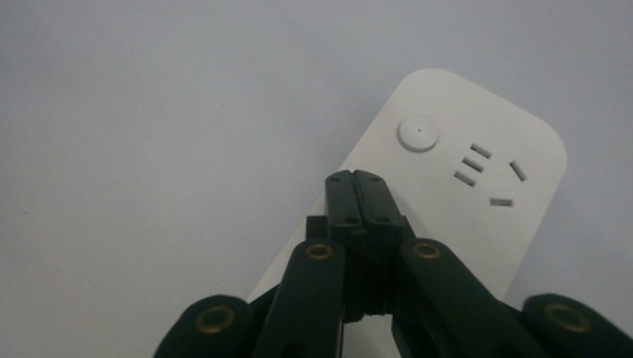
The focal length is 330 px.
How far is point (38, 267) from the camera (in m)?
0.138
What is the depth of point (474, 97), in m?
0.123
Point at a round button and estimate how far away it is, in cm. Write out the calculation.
Pixel: (418, 130)
Endpoints: (397, 132), (438, 132)
Span in pixels = 438 - 397 = 41 px
True span ≈ 1.5 cm
Distance from the camera = focal length · true span / span in pixels = 330 · 1.5 / 41 = 12.1 cm
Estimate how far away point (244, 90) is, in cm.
16.3
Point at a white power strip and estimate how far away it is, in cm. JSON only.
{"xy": [466, 157], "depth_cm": 11.6}
